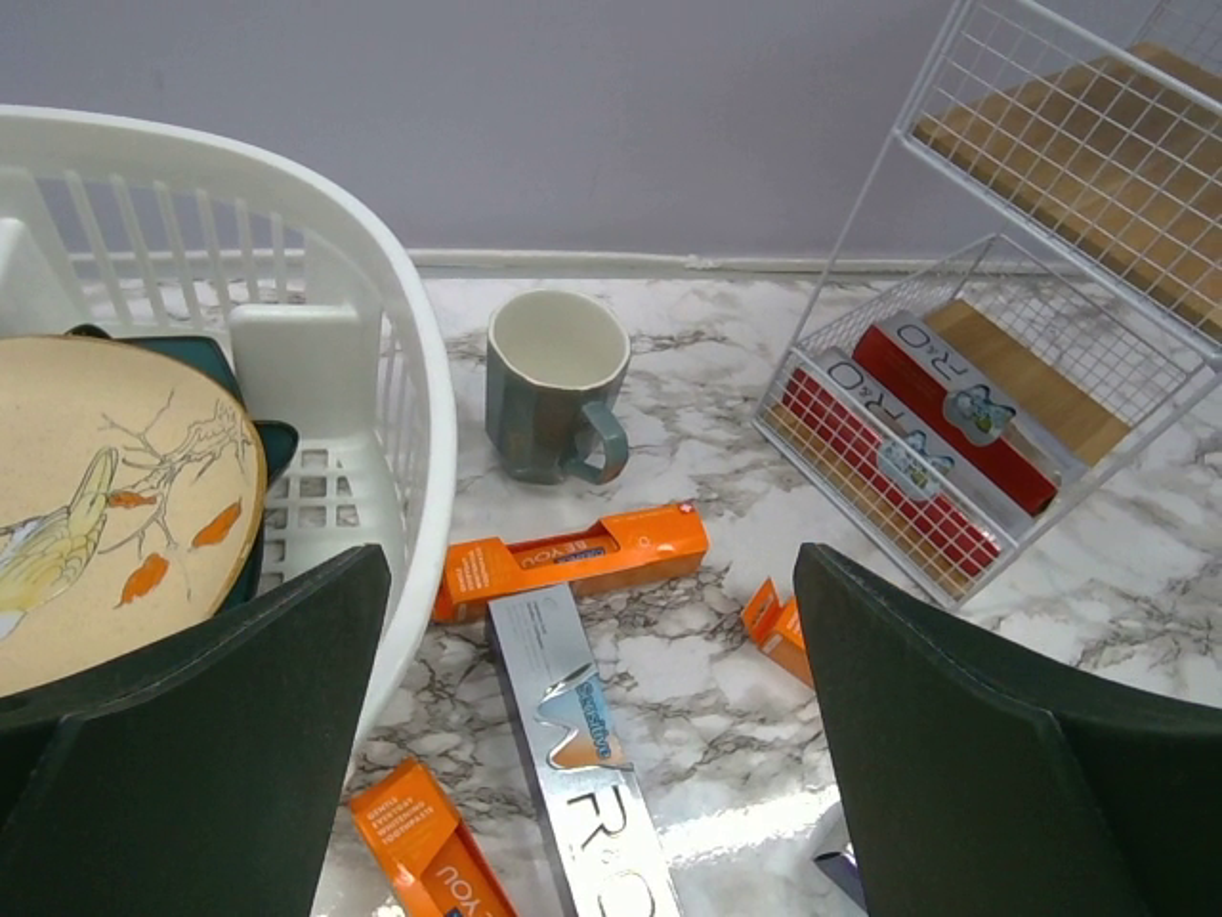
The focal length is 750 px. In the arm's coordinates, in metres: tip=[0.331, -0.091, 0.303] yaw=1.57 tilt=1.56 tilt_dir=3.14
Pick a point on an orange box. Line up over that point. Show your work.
Orange box: pixel (413, 830)
Where the gripper would land: (493, 864)
Offset right in the image ≈ -0.039 m
Offset up in the image ≈ 0.006 m
Image right, in the arm's axes = (cos(yaw), sin(yaw)) = (cos(1.57), sin(1.57)) = (0.001, 1.000)
Image up, in the arm's axes = (-sin(yaw), cos(yaw)) = (-1.000, 0.001)
Move = offset right × image right + offset up × image up = -0.039 × (0.001, 1.000) + 0.006 × (-1.000, 0.001) = (-0.006, -0.039) m
Goal = tip + move = (0.331, -0.091) + (-0.006, -0.039) = (0.325, -0.130) m
Length of the move = √((-0.006)² + (-0.039)²) = 0.039 m
Lined up before moving (within 0.02 m)? 0.039 ≥ 0.02, so no
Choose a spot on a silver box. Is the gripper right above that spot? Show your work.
Silver box: pixel (608, 860)
Where the gripper would land: (493, 864)
Offset right in the image ≈ 0.050 m
Offset up in the image ≈ -0.004 m
Image right, in the arm's axes = (cos(yaw), sin(yaw)) = (cos(1.57), sin(1.57)) = (0.001, 1.000)
Image up, in the arm's axes = (-sin(yaw), cos(yaw)) = (-1.000, 0.001)
Move = offset right × image right + offset up × image up = 0.050 × (0.001, 1.000) + (-0.004) × (-1.000, 0.001) = (0.004, 0.050) m
Goal = tip + move = (0.331, -0.091) + (0.004, 0.050) = (0.335, -0.041) m
Length of the move = √(0.004² + 0.050²) = 0.050 m
Lined up (within 0.02 m)? 0.050 ≥ 0.02, so no
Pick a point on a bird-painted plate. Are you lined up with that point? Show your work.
Bird-painted plate: pixel (134, 469)
Where the gripper would land: (493, 864)
Offset right in the image ≈ -0.202 m
Offset up in the image ≈ 0.156 m
Image right, in the arm's axes = (cos(yaw), sin(yaw)) = (cos(1.57), sin(1.57)) = (0.001, 1.000)
Image up, in the arm's axes = (-sin(yaw), cos(yaw)) = (-1.000, 0.001)
Move = offset right × image right + offset up × image up = -0.202 × (0.001, 1.000) + 0.156 × (-1.000, 0.001) = (-0.156, -0.202) m
Goal = tip + move = (0.331, -0.091) + (-0.156, -0.202) = (0.175, -0.293) m
Length of the move = √((-0.156)² + (-0.202)²) = 0.255 m
Lined up (within 0.02 m)? 0.255 ≥ 0.02, so no
